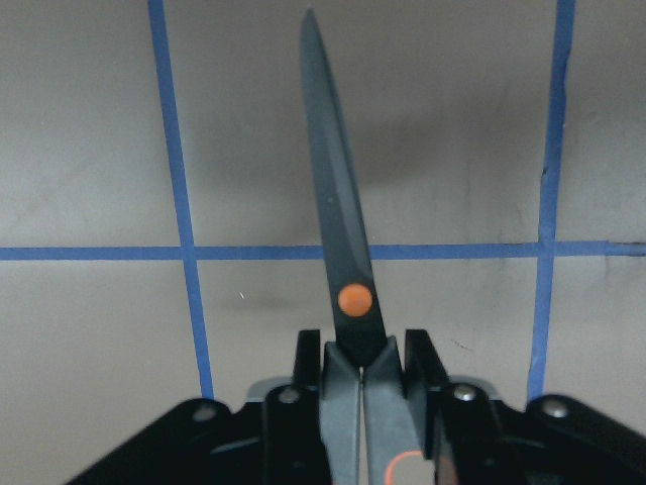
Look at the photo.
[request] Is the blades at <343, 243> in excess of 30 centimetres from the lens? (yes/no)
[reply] No
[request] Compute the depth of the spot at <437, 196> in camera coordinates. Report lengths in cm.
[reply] 29.6 centimetres
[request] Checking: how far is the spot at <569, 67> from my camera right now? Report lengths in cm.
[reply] 26.9 centimetres
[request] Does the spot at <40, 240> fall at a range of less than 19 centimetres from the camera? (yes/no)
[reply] No
